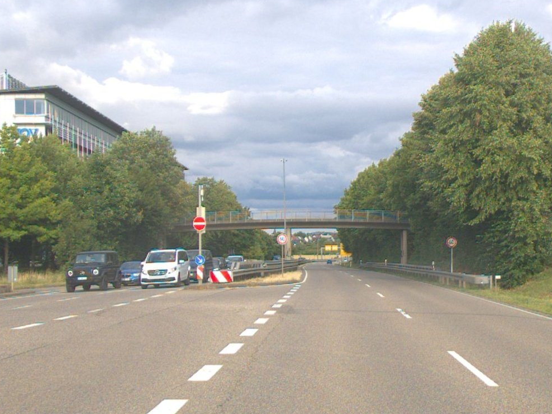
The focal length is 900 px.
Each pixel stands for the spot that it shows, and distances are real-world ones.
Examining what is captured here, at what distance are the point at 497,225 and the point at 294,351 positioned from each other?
3301 centimetres

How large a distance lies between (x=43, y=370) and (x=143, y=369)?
1.32 meters

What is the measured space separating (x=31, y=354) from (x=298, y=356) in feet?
13.9

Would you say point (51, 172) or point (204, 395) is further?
point (51, 172)

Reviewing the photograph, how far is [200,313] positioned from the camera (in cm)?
2398

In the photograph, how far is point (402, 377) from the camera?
11359mm

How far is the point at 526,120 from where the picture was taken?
151 feet

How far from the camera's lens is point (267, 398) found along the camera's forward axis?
9692mm

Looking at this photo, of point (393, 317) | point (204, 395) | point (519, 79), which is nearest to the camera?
point (204, 395)

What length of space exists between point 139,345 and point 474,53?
35.9 meters

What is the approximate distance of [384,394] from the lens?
9934 millimetres

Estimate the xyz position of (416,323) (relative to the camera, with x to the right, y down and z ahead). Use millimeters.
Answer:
(3206, 2543, 20399)

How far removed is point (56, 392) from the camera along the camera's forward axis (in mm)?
10360

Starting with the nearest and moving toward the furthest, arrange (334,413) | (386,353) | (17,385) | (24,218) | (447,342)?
(334,413) < (17,385) < (386,353) < (447,342) < (24,218)

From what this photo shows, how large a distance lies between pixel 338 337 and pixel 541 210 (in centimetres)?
2964

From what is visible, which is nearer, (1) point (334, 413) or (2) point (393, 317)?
(1) point (334, 413)

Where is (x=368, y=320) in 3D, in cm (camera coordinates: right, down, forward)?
(217, 255, 2106)

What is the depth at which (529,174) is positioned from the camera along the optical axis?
4325 centimetres

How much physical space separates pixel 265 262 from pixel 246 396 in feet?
181

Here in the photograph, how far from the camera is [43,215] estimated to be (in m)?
76.8

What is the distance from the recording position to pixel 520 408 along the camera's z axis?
9117mm

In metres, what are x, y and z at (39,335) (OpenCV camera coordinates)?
(-4.61, 2.41, 18.07)

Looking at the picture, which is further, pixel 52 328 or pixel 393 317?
pixel 393 317
